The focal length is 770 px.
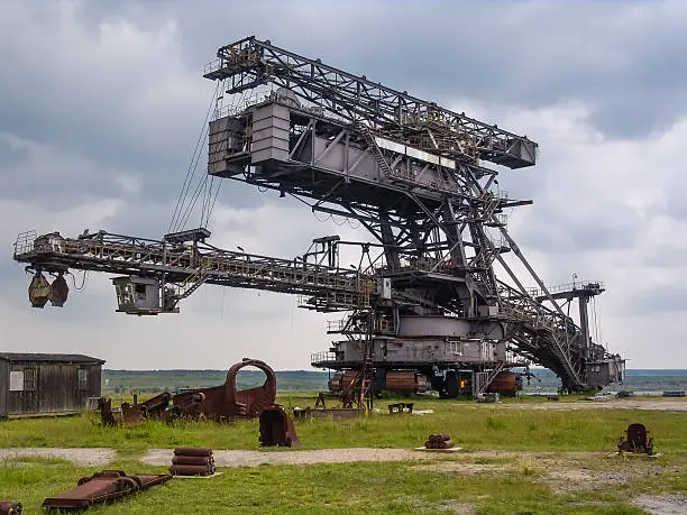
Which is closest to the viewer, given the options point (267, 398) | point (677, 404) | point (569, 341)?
point (267, 398)

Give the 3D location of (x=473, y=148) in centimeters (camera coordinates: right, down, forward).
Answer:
(1022, -858, 6038)

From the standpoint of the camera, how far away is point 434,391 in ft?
188

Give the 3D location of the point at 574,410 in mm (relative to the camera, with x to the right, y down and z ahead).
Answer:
(11424, 7560, 37938)

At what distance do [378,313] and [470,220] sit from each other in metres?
10.1

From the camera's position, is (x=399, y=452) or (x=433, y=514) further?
(x=399, y=452)

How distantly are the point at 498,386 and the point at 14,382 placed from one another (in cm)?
3652

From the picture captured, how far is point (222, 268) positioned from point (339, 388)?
14.7 meters

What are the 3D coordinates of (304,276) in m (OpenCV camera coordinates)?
(-2.47, 1.22, 48.94)

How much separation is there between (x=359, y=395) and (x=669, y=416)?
536 inches

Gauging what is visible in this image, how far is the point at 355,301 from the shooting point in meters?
53.4

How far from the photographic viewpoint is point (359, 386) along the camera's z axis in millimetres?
38812

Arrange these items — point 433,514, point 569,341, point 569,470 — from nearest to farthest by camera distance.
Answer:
point 433,514 < point 569,470 < point 569,341

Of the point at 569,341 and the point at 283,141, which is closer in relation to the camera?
the point at 283,141

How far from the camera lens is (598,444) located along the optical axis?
2205 cm

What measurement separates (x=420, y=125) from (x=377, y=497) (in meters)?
45.4

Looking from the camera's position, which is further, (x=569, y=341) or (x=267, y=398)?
(x=569, y=341)

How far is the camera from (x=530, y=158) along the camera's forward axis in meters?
66.8

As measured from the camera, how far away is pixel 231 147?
4694cm

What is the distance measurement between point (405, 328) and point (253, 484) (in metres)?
42.5

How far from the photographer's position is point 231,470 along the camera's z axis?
16.2 m

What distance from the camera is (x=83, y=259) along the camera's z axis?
37594 millimetres

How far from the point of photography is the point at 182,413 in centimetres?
2766
